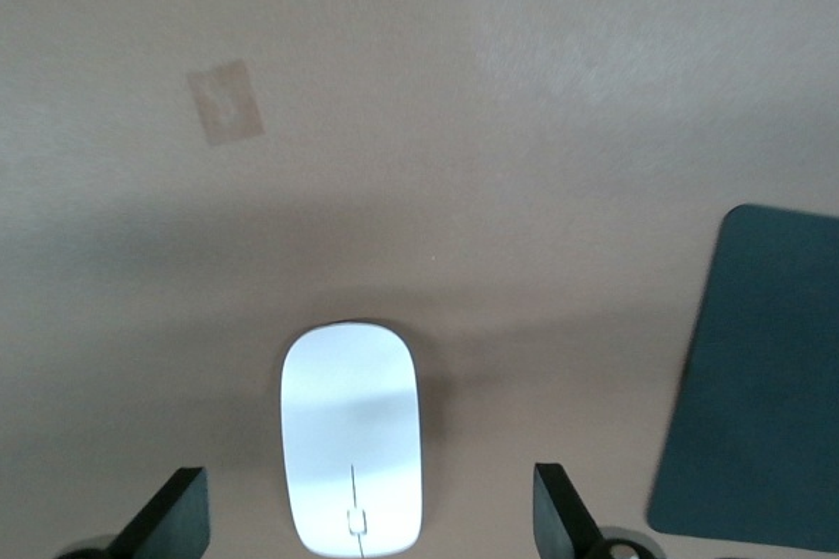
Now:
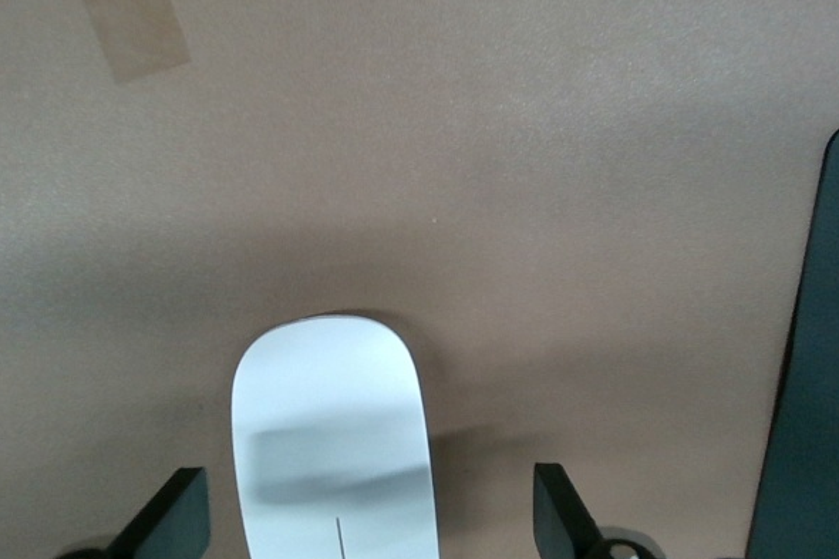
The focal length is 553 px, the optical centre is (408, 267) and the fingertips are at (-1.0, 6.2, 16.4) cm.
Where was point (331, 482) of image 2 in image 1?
[348, 439]
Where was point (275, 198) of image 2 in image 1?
[318, 235]
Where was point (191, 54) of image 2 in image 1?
[265, 129]
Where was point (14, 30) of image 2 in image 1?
[138, 101]
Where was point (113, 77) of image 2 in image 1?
[206, 140]
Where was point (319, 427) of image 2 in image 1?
[341, 406]
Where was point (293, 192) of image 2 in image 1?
[332, 232]
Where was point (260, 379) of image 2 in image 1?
[300, 370]
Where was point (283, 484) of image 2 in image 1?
[314, 440]
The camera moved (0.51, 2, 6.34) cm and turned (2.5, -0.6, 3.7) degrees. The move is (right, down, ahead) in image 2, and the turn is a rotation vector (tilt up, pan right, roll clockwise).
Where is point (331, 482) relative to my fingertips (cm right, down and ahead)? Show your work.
Same point in image 1: (348, 439)
Lens distortion: small
Corrected for the turn = (348, 439) rotated by (-2.5, 0.6, -3.7) degrees = (365, 469)
Shift in x = 365 − 331 = 34 px
Pixels from centre = 365 − 408 = -43 px
Depth = (focal length × move right − pixels from centre × move ahead) / shift = (553 × 0.51 − (-43) × 6.34) / 34 = (282.03 − (-272.62)) / 34 = 554.65 / 34 = 16.3 cm
Right of the camera = (x − centre x) × depth / focal length = (331 − 408) × 16.3 / 553 = -2.3 cm
Down from the camera = (y − centre y) × depth / focal length = (482 − 267) × 16.3 / 553 = 6.3 cm
Offset = (right, down, depth) − fingertips = (-2.3, 6.3, 16.3) − (-1.0, 6.2, 16.4) = (-1.3, 0.1, -0.1) cm
Would the fingertips close on that exact spot? yes
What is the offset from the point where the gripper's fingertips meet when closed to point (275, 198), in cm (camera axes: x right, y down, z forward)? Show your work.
Same point in image 1: (318, 235)
Lens distortion: small
Corrected for the turn = (318, 235) rotated by (-2.5, 0.6, -3.7) degrees = (323, 265)
Shift in y = 265 − 198 = 67 px
Pixels from centre = 265 − 267 = -2 px
Depth = (focal length × move down − pixels from centre × move ahead) / shift = (553 × 2 − (-2) × 6.34) / 67 = (1106 − (-12.68)) / 67 = 1118.68 / 67 = 16.7 cm
Right of the camera = (x − centre x) × depth / focal length = (275 − 408) × 16.7 / 553 = -4.0 cm
Down from the camera = (y − centre y) × depth / focal length = (198 − 267) × 16.7 / 553 = -2.1 cm
Offset = (right, down, depth) − fingertips = (-4.0, -2.1, 16.7) − (-1.0, 6.2, 16.4) = (-3.0, -8.3, 0.3) cm
Would the fingertips close on that exact spot? no
